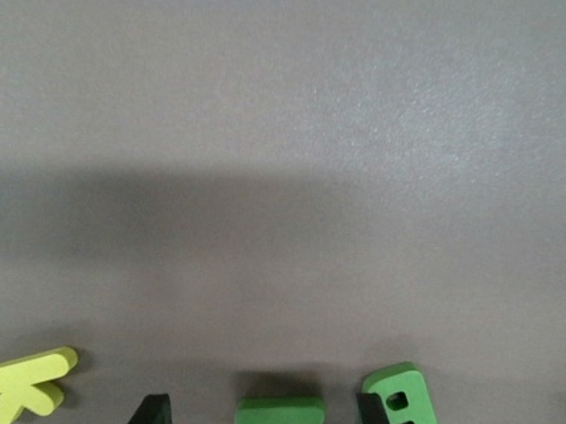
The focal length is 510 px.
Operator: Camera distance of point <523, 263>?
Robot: Around 0.174m.
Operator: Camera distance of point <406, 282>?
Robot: Around 0.176m.
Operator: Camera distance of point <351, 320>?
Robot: Around 0.177m.
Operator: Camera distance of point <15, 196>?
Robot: Around 0.175m.
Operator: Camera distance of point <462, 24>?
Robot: Around 0.167m.
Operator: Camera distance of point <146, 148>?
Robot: Around 0.173m.
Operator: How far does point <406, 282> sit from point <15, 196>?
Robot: The distance is about 0.137m.
